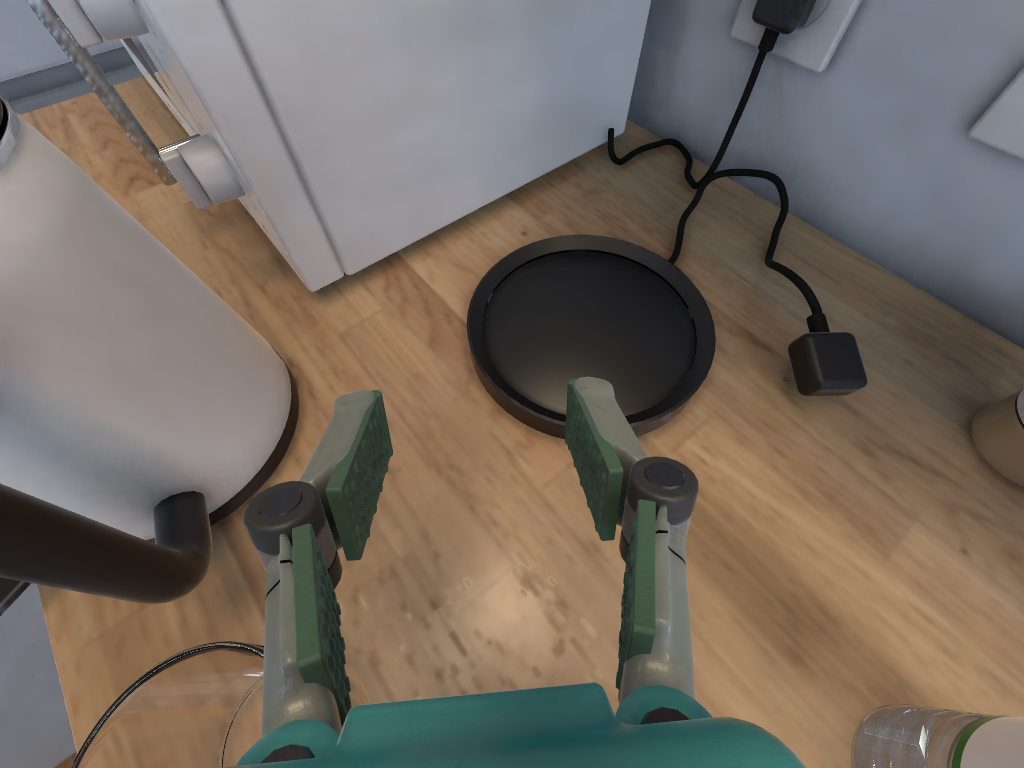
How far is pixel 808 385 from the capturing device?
0.290m

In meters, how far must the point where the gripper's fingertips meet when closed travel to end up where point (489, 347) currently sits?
0.197

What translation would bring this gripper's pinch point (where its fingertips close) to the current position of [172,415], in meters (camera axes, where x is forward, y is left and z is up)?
(0.083, 0.154, 0.001)

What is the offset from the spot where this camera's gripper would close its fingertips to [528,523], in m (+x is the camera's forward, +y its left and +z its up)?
(0.142, -0.020, -0.070)

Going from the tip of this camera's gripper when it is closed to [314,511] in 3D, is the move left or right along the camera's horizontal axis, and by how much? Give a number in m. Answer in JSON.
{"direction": "left", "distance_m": 0.032}

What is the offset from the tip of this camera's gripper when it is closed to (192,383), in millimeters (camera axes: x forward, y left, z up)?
(88, 149, 16)

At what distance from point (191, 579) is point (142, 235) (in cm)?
16.0

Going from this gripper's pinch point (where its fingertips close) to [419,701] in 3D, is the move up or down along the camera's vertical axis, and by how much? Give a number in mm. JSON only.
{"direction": "down", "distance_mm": 23}

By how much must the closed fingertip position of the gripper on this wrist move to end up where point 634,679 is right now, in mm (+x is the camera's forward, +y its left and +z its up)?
(-63, -30, -31)

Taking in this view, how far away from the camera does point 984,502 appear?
11.06 inches

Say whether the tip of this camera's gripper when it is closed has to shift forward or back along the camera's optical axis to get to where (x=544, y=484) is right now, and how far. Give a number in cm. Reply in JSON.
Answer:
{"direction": "forward", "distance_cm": 15.4}

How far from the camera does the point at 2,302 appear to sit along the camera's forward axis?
0.153m

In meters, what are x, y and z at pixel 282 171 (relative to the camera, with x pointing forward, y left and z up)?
(0.279, 0.143, 0.132)

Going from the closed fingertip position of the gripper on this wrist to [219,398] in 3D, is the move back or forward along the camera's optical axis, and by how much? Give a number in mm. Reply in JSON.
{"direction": "forward", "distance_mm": 105}

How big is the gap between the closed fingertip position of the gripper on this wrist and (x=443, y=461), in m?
0.170

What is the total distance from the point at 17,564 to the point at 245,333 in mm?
161

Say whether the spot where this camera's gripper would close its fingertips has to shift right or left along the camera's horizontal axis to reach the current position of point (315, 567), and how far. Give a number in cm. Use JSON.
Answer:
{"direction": "left", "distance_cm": 2.7}

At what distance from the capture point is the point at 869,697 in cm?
23.0

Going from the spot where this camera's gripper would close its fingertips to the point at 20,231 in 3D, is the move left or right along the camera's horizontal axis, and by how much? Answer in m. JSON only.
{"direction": "left", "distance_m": 0.158}

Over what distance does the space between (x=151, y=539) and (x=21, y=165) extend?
0.198 metres
